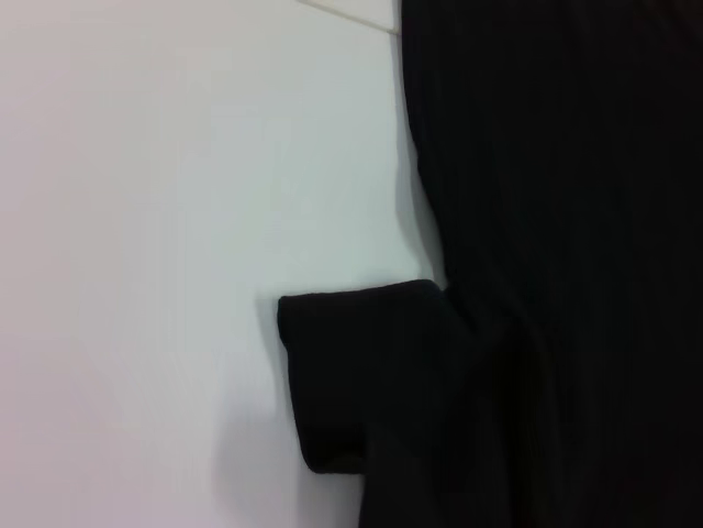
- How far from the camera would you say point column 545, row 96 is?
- around 371 millimetres
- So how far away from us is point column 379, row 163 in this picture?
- around 299 millimetres
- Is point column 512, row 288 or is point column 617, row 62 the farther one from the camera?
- point column 617, row 62
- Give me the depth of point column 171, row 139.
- around 256 millimetres
